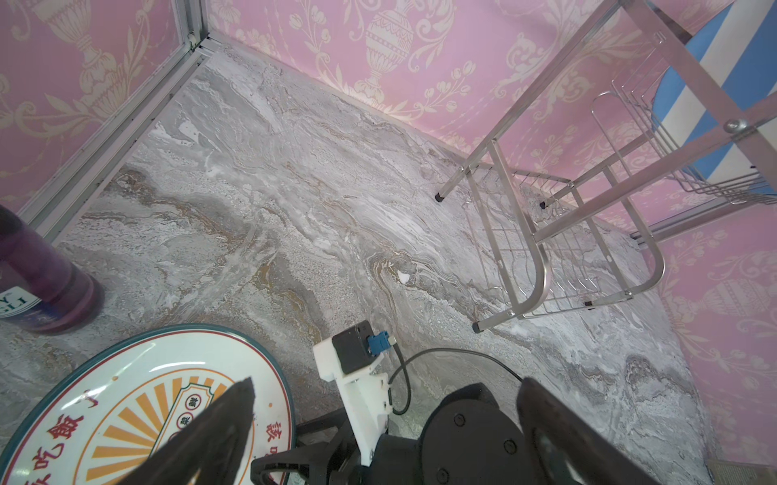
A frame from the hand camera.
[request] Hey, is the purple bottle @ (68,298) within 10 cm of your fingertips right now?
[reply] No.
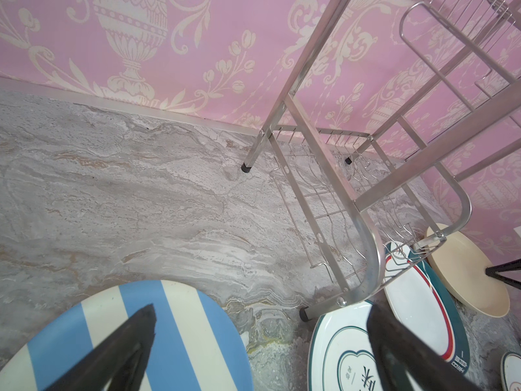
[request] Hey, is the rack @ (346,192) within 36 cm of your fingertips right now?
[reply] Yes.
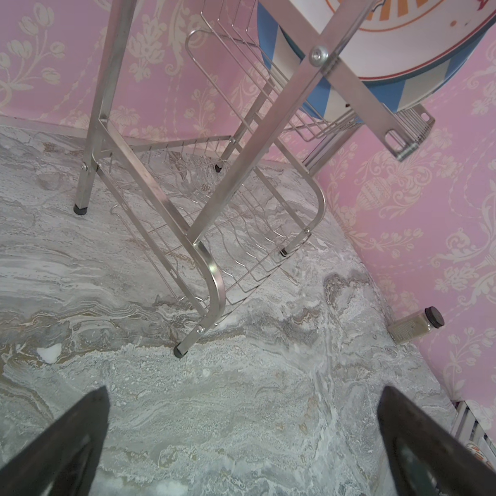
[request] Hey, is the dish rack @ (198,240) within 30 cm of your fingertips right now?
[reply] Yes.
